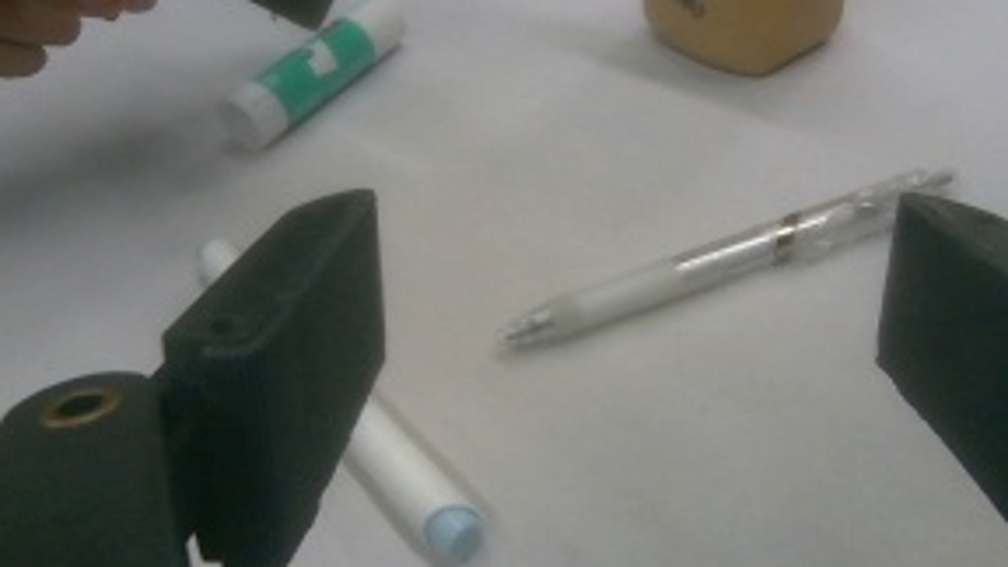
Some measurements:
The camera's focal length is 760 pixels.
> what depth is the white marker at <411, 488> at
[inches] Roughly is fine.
7
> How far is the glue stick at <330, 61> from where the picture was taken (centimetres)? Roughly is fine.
33
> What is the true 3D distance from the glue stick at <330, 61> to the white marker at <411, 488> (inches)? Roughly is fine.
8
